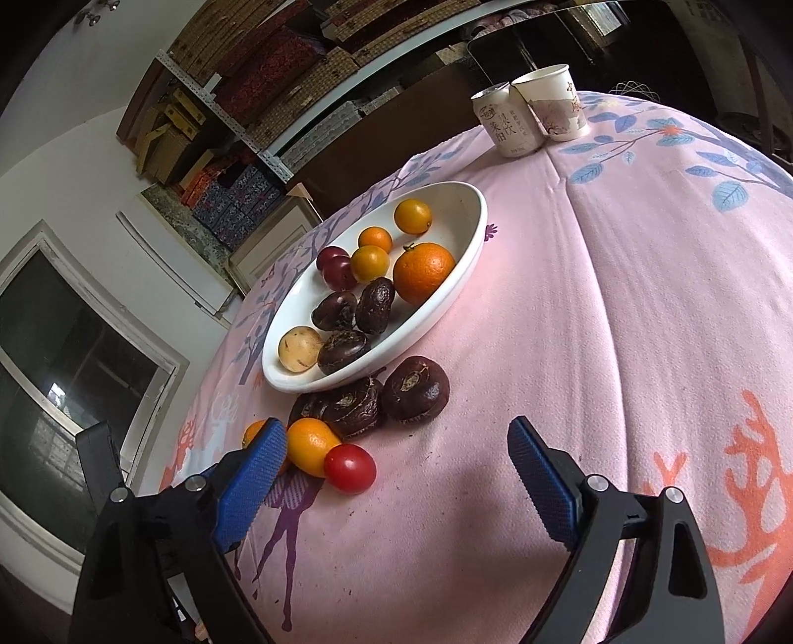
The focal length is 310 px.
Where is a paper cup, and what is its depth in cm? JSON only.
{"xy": [551, 97], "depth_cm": 21.3}
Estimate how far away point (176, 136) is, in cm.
95.1
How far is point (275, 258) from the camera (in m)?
1.321
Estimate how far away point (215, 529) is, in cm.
5.4
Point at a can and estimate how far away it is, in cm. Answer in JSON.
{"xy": [502, 110], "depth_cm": 25.5}
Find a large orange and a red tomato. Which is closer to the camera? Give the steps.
Large orange: pixel (425, 264), depth ≈ 18.8 cm
Red tomato: pixel (351, 470), depth ≈ 14.9 cm
Compare the depths: 14.9 < 18.8
Closer: red tomato
